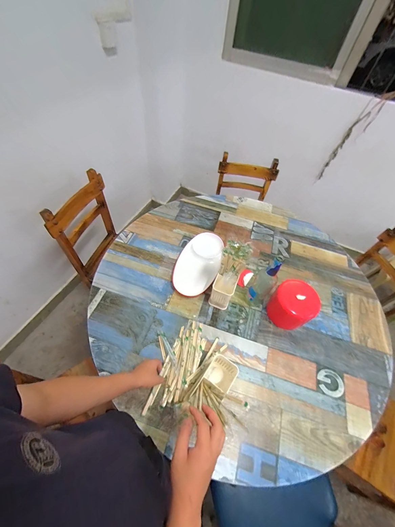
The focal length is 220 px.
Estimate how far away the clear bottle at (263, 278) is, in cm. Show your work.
Edges: (278, 257), (252, 301)
True span ≈ 18.3 cm
Span in pixels = √((278 - 252)² + (301 - 257)²) = 51 px
Depth = focal length × true span / span in pixels = 220 × 18.3 / 51 = 78.9 cm
